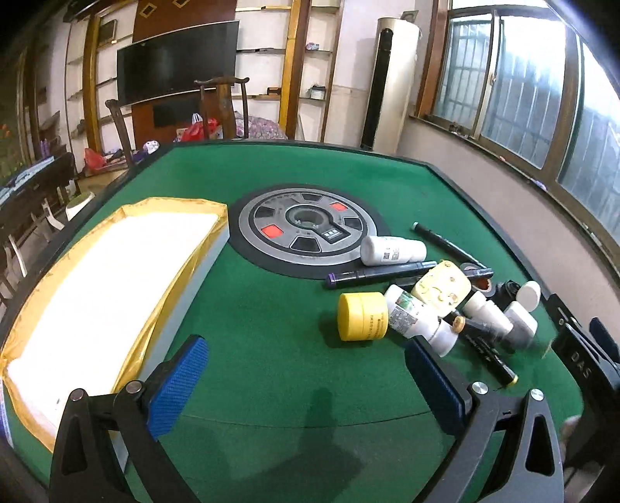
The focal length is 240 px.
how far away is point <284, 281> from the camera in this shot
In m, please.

The depth is 0.242 m.

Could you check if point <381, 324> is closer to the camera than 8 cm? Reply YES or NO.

NO

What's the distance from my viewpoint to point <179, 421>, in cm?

I'd say 12.8 cm.

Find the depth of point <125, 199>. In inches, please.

About 13.6 in from the camera.

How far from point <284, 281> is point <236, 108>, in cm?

I get 225.6 cm.

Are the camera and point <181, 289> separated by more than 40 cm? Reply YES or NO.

NO

